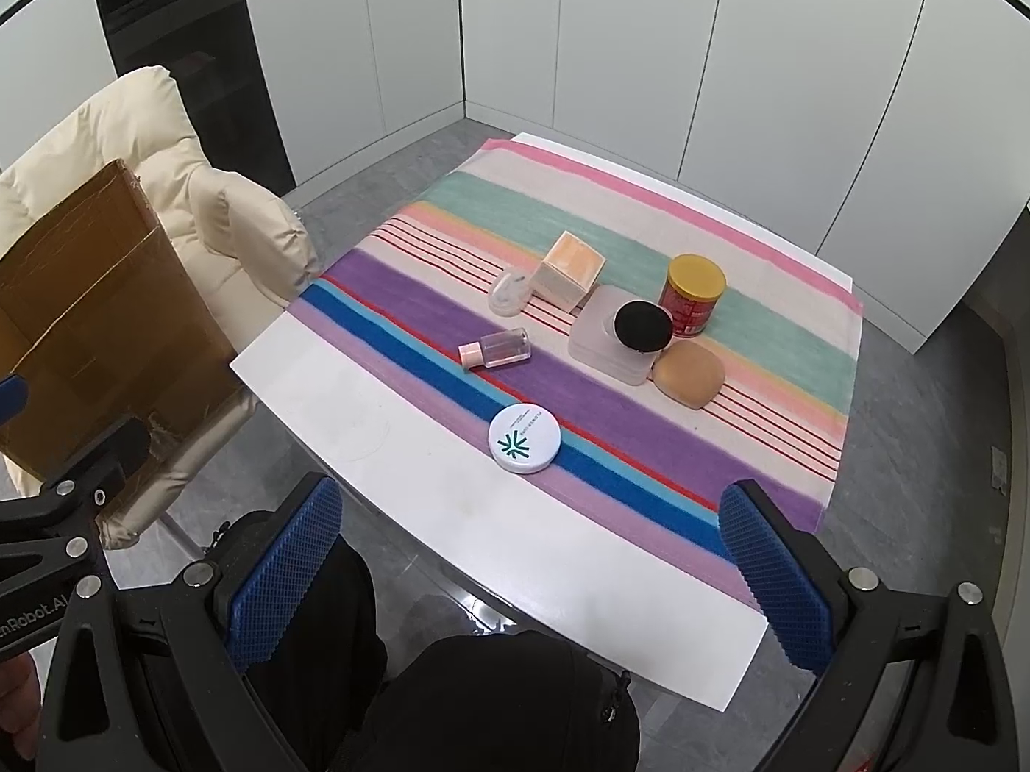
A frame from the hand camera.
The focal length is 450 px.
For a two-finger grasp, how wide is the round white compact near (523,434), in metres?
0.055 m
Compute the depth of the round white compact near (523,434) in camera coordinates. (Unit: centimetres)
34.6 cm
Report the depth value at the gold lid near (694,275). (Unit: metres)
0.393 m
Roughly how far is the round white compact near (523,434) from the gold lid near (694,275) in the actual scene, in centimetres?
21.2 cm
